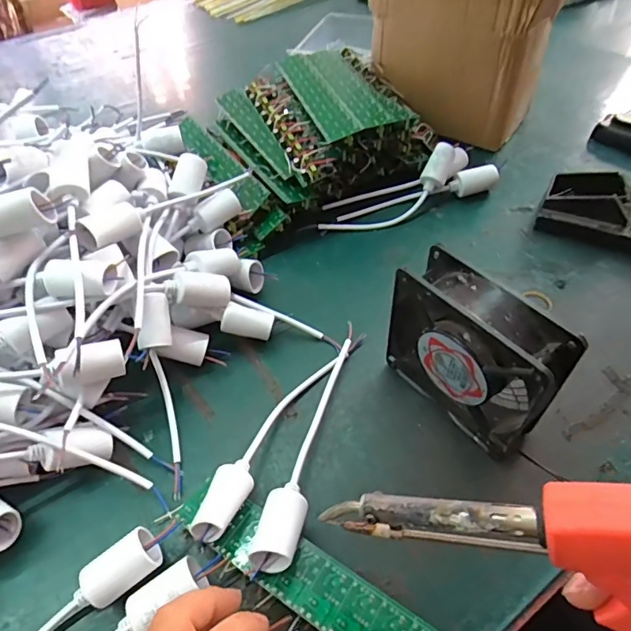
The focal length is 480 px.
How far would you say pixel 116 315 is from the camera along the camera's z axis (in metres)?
0.392

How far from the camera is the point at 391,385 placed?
403 millimetres

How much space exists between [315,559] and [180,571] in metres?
0.084

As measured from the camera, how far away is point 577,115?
2.142 feet

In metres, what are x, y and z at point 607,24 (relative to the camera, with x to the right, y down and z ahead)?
(0.556, -0.554, 0.909)

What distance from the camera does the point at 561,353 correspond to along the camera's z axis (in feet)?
0.968

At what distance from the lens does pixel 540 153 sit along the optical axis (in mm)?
606

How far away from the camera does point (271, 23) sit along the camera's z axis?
0.947 meters

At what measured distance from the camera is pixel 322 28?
804mm

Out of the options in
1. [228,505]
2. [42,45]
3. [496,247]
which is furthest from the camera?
[42,45]

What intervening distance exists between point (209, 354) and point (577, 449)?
30.2 centimetres

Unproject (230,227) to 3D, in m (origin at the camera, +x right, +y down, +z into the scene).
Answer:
(-0.087, -0.090, 0.490)

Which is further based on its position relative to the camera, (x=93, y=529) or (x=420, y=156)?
(x=420, y=156)

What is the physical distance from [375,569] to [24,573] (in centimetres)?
23.9

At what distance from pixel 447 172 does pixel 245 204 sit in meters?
0.227

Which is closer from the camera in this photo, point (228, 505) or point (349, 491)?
point (228, 505)

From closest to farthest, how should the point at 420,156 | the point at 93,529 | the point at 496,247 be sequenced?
the point at 93,529
the point at 496,247
the point at 420,156

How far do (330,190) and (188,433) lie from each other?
308mm

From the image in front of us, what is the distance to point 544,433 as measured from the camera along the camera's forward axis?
369 millimetres

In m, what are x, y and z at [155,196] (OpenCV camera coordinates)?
(-0.144, -0.107, 0.429)

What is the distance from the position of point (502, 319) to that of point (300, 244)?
0.907 ft

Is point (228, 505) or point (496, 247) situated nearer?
point (228, 505)

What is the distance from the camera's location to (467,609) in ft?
0.975
